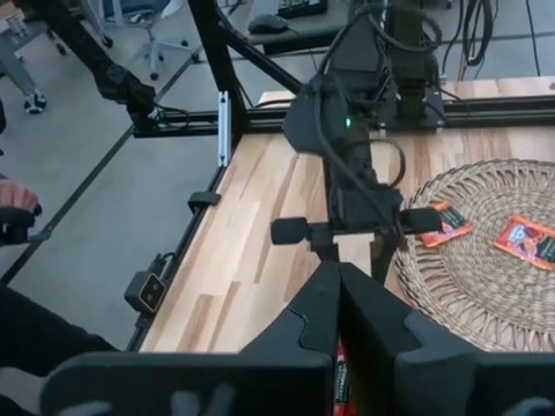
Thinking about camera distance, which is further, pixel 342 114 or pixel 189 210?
pixel 189 210

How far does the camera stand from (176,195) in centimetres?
206.8

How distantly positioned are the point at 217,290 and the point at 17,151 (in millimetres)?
2863

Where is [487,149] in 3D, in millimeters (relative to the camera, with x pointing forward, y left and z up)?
(650, -376, 105)

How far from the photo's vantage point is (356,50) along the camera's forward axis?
0.41 meters

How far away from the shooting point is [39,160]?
263.1 cm

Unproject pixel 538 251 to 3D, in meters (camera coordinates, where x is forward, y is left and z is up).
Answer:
(0.484, -0.353, -0.059)

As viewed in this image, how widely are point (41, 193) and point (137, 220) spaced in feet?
2.62

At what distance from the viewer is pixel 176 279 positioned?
0.59 meters

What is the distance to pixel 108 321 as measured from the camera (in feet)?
5.24

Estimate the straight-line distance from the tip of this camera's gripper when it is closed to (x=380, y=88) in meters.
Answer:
0.34

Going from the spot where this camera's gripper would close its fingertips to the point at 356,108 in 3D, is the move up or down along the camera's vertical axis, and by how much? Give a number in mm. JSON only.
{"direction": "up", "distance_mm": 121}

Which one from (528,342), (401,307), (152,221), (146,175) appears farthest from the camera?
(146,175)

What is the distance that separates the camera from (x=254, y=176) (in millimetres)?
732

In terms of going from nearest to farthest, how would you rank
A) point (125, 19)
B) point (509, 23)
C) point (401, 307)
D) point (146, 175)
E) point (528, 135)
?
1. point (401, 307)
2. point (528, 135)
3. point (146, 175)
4. point (509, 23)
5. point (125, 19)

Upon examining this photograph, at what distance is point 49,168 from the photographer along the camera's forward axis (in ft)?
8.32

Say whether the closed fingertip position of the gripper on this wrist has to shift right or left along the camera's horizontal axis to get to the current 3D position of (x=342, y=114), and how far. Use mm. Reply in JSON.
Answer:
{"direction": "right", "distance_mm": 43}

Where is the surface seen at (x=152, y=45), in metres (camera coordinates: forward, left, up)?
(3.270, 1.064, 1.385)

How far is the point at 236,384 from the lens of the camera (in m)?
0.04

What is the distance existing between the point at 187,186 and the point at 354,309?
208.8 cm

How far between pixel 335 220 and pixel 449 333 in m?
0.33

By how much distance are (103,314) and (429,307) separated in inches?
59.77

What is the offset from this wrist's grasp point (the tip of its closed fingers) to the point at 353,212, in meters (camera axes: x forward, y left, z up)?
(0.254, -0.057, 0.015)

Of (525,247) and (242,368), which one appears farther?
(525,247)

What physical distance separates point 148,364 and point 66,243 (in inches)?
87.91

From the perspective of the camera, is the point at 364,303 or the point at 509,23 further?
the point at 509,23

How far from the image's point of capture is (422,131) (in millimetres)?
722
